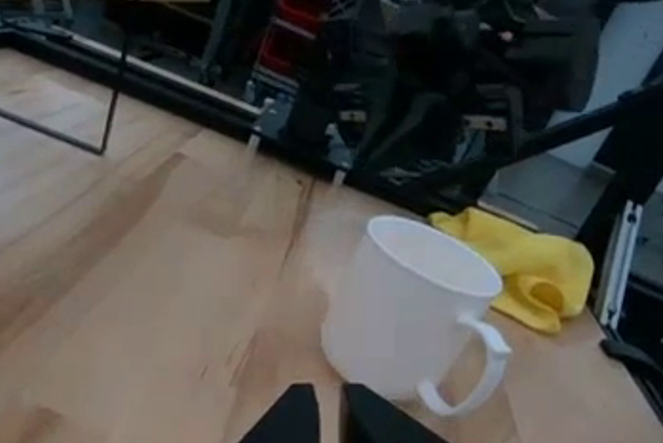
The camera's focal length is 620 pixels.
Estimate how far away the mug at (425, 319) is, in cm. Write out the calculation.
Real span ≈ 11.1 cm
Edge pixels: (337, 281), (511, 357)
Span in pixels = √((511 − 337)² + (357 − 281)²) = 190 px
Distance from the camera = focal length × real span ÷ span in pixels = 620 × 11.1 ÷ 190 = 36.2 cm
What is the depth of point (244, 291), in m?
0.440
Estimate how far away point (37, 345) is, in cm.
31.9
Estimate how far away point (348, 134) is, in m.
0.720
